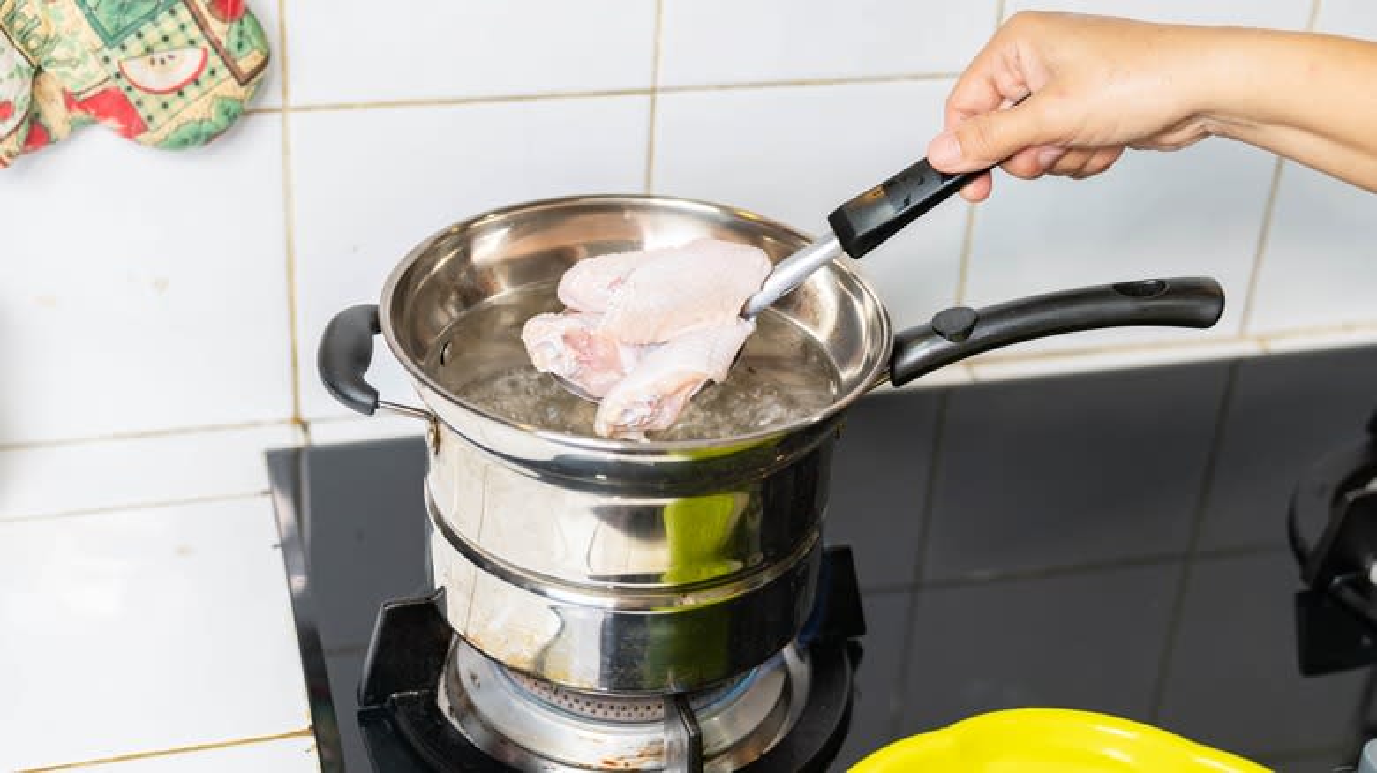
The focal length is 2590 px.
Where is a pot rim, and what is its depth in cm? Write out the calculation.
Position in the image: (609, 442)
Edge pixels: (380, 315), (888, 357)
Span in pixels = √((888 − 380)² + (357 − 315)²) = 510 px
Real span ≈ 22.0 cm
Distance from the camera = focal length × real span ÷ span in pixels = 2590 × 22.0 ÷ 510 = 111.7 cm
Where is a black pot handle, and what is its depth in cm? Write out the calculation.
Position in the image: (1053, 320)
Edge pixels: (894, 348), (1222, 288)
Span in pixels = √((1222 − 894)² + (348 − 288)²) = 333 px
Real span ≈ 15.1 cm
Distance from the camera = focal length × real span ÷ span in pixels = 2590 × 15.1 ÷ 333 = 117.4 cm
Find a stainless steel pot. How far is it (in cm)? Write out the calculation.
Position in the image: (650, 507)
Edge pixels: (431, 500), (1215, 316)
Span in pixels = √((1215 − 431)² + (500 − 316)²) = 805 px
Real span ≈ 35.3 cm
Distance from the camera = focal length × real span ÷ span in pixels = 2590 × 35.3 ÷ 805 = 113.6 cm
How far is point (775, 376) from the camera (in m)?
1.22
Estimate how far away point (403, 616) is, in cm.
121.2
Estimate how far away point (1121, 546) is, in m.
1.36
